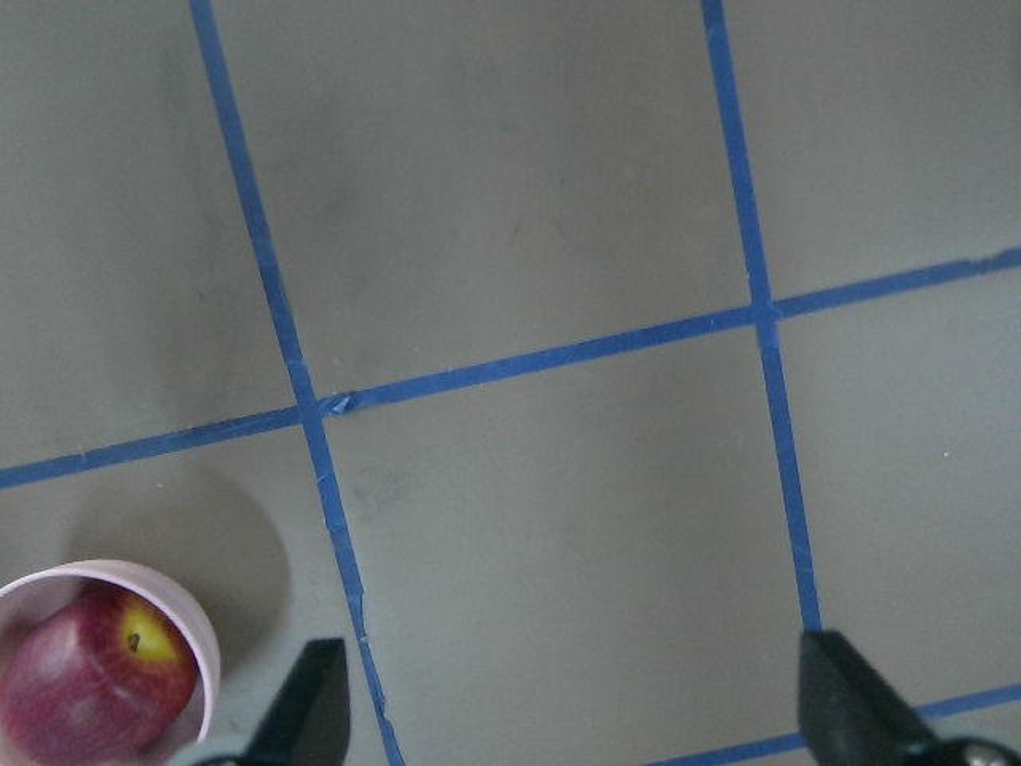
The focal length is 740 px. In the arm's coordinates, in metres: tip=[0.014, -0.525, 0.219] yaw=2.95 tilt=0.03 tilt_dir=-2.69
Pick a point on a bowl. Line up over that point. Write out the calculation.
Bowl: at (34, 597)
Where the gripper would land: (531, 460)
Gap right in the image ~ -0.241 m
Gap up in the image ~ -0.057 m
Image right, in the arm's axes = (cos(yaw), sin(yaw)) = (cos(2.95), sin(2.95)) = (-0.982, 0.190)
Image up, in the arm's axes = (-sin(yaw), cos(yaw)) = (-0.190, -0.982)
Move = gap right * image right + gap up * image up = -0.241 * (-0.982, 0.190) + (-0.057) * (-0.190, -0.982) = (0.247, 0.010) m
New position = tip + move = (0.014, -0.525) + (0.247, 0.010) = (0.261, -0.515) m
Length of the move = sqrt(0.247**2 + 0.010**2) = 0.247 m
Lined up to begin with (within 0.02 m)? 0.247 >= 0.02, so no
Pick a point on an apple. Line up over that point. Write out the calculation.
Apple: at (101, 677)
Where the gripper would land: (531, 460)
Gap right in the image ~ -0.195 m
Gap up in the image ~ -0.083 m
Image right, in the arm's axes = (cos(yaw), sin(yaw)) = (cos(2.95), sin(2.95)) = (-0.982, 0.190)
Image up, in the arm's axes = (-sin(yaw), cos(yaw)) = (-0.190, -0.982)
Move = gap right * image right + gap up * image up = -0.195 * (-0.982, 0.190) + (-0.083) * (-0.190, -0.982) = (0.207, 0.044) m
New position = tip + move = (0.014, -0.525) + (0.207, 0.044) = (0.221, -0.481) m
Length of the move = sqrt(0.207**2 + 0.044**2) = 0.212 m
Lined up to begin with (within 0.02 m)? 0.212 >= 0.02, so no
